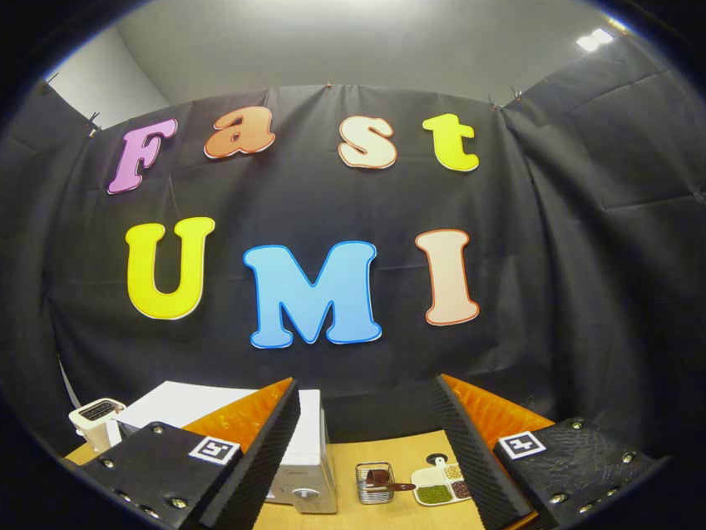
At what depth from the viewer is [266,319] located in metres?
0.646

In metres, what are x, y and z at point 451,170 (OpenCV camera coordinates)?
(0.308, -0.337, 0.745)

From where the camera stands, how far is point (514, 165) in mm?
718

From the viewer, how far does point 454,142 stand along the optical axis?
0.750 metres

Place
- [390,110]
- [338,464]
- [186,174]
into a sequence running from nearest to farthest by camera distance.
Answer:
1. [338,464]
2. [186,174]
3. [390,110]

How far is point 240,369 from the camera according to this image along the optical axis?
2.006 ft

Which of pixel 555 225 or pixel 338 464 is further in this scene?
pixel 555 225

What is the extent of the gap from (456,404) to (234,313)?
25.16 inches

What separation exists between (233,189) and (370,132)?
452 mm

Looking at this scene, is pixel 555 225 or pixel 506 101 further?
pixel 506 101

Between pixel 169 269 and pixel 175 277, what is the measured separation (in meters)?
0.033

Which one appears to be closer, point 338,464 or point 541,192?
point 338,464

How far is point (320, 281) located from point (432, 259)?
31.1cm

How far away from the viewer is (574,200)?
547mm

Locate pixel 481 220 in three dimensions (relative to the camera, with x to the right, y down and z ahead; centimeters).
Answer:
(38.5, -15.6, 72.4)

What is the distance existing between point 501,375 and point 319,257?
66.8 centimetres

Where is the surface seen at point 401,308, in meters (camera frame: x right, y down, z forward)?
(0.127, 0.130, 0.685)

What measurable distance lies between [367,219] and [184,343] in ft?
2.073

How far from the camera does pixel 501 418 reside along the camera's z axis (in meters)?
0.083

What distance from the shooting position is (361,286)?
27.02 inches

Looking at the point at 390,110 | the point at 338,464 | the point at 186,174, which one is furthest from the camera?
the point at 390,110

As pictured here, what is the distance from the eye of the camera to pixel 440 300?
0.693 metres

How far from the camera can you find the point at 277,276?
2.170 feet
